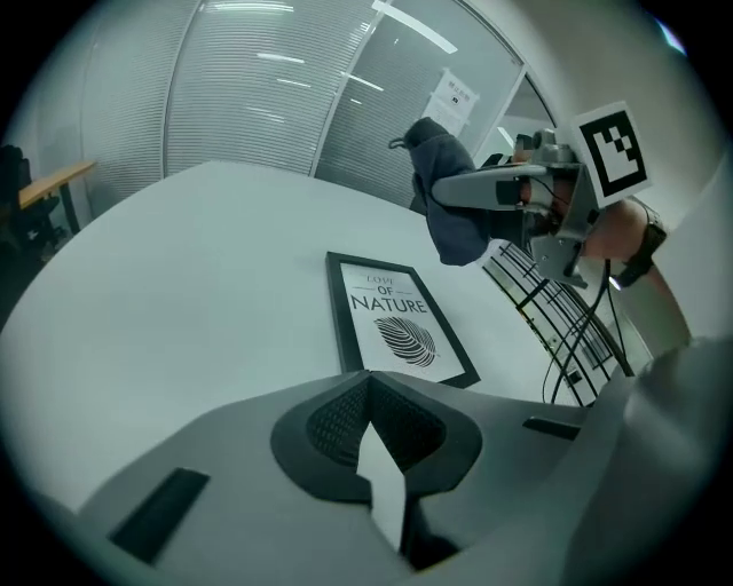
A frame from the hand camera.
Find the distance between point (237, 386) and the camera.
About 8.8 centimetres
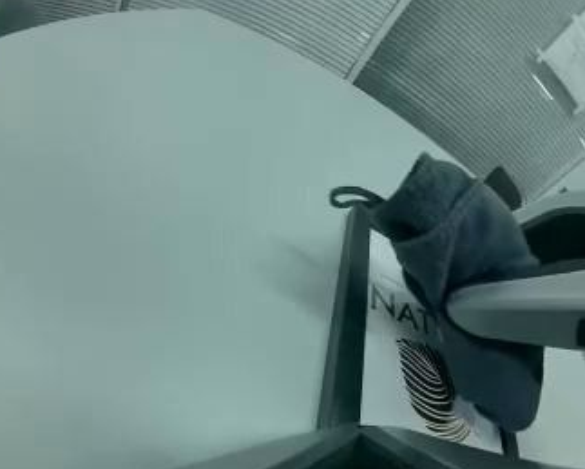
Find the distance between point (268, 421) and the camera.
About 9.1 centimetres
